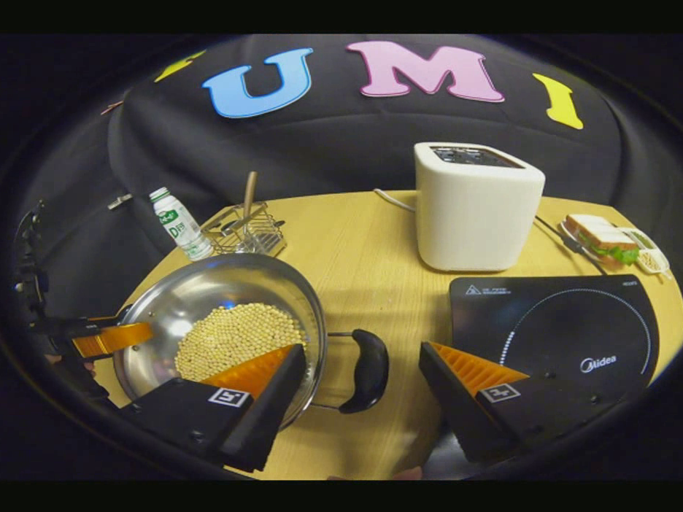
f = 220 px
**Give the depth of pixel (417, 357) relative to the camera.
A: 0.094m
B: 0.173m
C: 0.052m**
B

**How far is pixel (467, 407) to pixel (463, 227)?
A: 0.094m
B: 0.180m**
B

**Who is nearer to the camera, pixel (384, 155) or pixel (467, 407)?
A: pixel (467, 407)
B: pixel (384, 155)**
A

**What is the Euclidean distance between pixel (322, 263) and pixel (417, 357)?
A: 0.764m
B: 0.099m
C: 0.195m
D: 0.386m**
C

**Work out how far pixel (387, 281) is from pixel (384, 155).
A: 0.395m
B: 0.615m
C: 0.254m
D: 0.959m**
A

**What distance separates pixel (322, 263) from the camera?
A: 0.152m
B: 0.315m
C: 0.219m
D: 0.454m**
B

